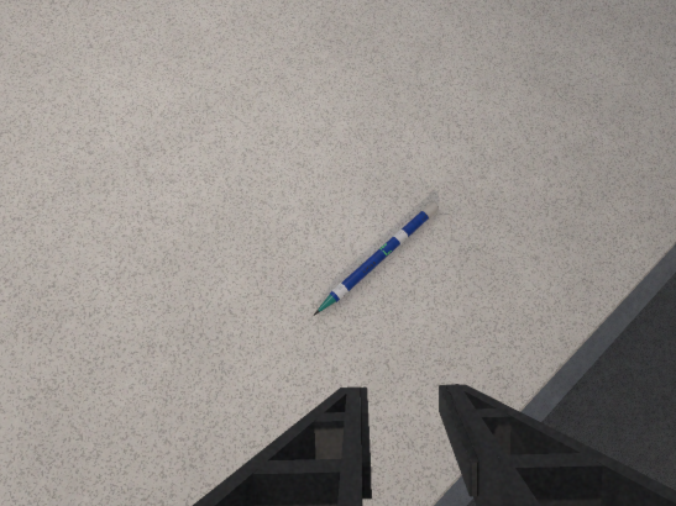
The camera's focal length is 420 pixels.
How much distance separates the camera from the pen @ x=378, y=256? A rough figure will do. Tell me briefly. -> Roughly 332mm.
Is the point at x=185, y=277 nearer to the point the photo was taken from than the point at x=292, y=14? (yes/no) -> Yes
distance from camera to the point at x=27, y=211? A rough figure will do. Tell me briefly. -> 341mm.
please estimate depth for the point at x=228, y=172
A rough figure will do. Tell me briefly. -> Roughly 360mm from the viewpoint.
camera to the point at x=176, y=167 distance pls
A rough figure will do. Tell me briefly. -> Roughly 359mm.
